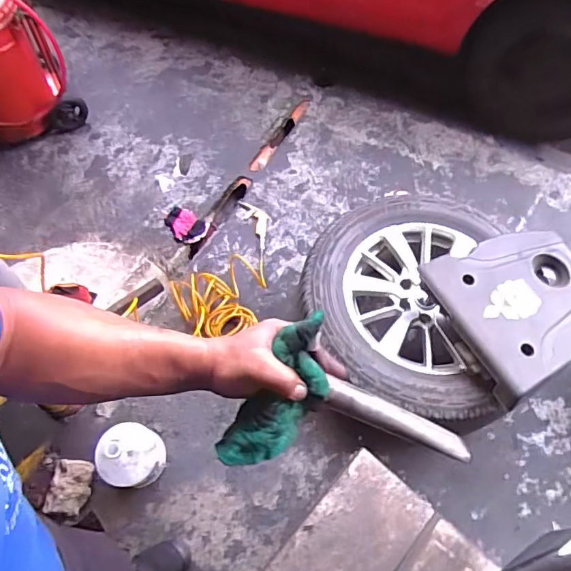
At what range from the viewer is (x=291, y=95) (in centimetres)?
209.4

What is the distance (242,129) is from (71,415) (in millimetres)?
1256

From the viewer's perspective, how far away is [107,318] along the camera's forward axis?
48.3cm

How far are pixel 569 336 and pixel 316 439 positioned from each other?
2.378 feet

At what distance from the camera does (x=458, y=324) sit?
1.255m

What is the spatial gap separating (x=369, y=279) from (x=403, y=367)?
27.8cm

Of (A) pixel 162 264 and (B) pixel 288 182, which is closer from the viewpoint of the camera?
(A) pixel 162 264

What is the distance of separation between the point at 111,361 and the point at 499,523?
1.270m

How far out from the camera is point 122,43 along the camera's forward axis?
219.2 cm

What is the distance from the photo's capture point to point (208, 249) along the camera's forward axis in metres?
1.667

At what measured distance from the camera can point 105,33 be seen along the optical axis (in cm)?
224.2

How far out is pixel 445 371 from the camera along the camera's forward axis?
1285 millimetres

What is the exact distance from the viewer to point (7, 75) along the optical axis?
5.407 feet

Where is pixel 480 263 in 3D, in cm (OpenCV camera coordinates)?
(53.0, -6.0, 131.9)

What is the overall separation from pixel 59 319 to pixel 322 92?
192.2 cm

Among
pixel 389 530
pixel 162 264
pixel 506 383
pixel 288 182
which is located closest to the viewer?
pixel 389 530

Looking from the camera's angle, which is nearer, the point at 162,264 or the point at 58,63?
the point at 162,264

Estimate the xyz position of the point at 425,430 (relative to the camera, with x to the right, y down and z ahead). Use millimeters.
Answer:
(156, 161, 539)

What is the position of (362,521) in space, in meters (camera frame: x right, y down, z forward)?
(0.164, 0.505, 1.036)

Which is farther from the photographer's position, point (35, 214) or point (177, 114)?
point (177, 114)

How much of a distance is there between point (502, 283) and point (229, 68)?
5.019 feet

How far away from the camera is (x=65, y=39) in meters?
2.172

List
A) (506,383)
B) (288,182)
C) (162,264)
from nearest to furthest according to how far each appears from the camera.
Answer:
1. (506,383)
2. (162,264)
3. (288,182)
